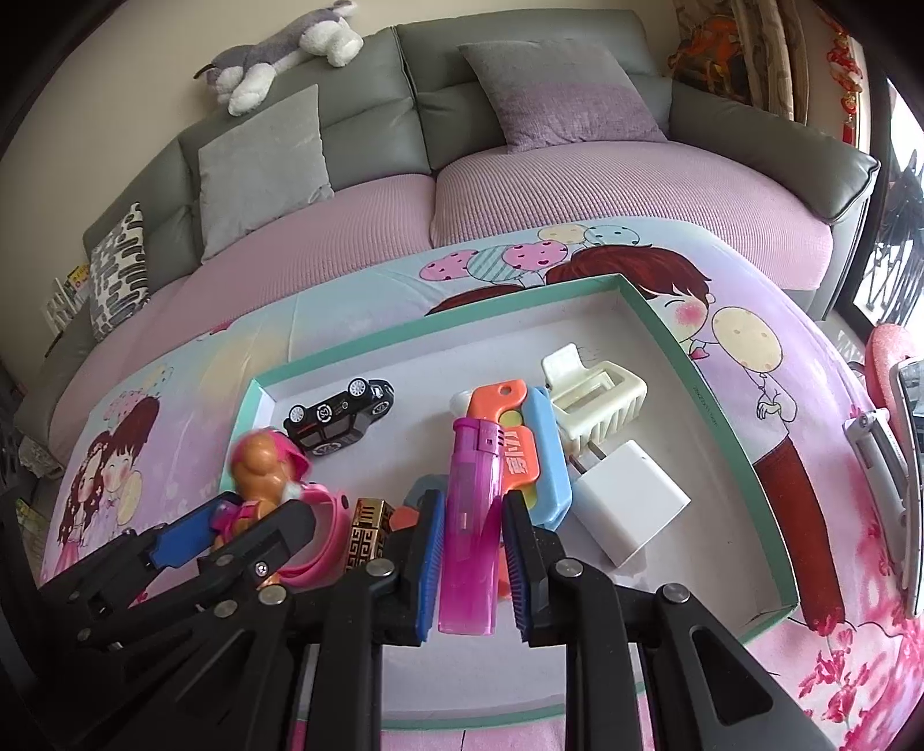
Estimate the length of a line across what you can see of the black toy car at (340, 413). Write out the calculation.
Physical span ≈ 3.1 cm
Edge pixels: (333, 396), (353, 443)
Apparent span = sqrt((353 - 333)^2 + (443 - 396)^2) = 51 px
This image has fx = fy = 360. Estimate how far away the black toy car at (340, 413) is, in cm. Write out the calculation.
Distance = focal length * physical span / apparent span = 360 * 3.1 / 51 = 21.9 cm
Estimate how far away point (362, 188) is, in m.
0.696
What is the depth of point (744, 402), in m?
0.166
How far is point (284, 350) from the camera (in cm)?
30.8
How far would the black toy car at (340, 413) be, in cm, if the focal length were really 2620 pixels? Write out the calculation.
Distance = focal length * physical span / apparent span = 2620 * 3.1 / 51 = 159.3 cm
